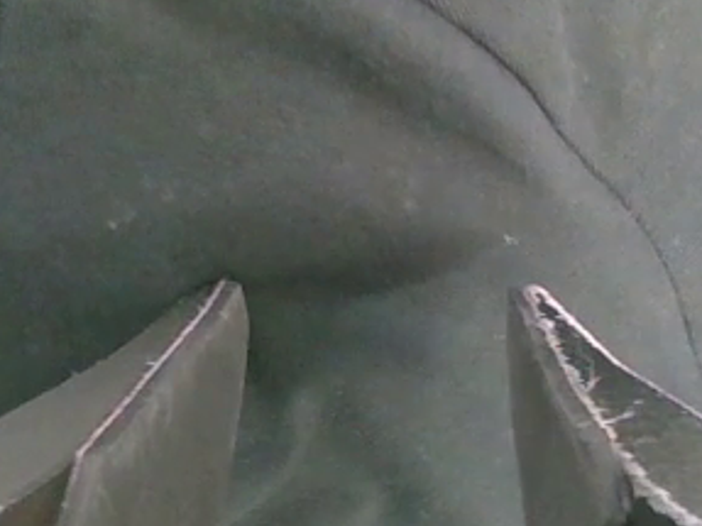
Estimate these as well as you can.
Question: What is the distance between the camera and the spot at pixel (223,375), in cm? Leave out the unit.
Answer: 13.5

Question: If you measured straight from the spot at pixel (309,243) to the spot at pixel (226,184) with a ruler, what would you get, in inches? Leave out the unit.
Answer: 0.7

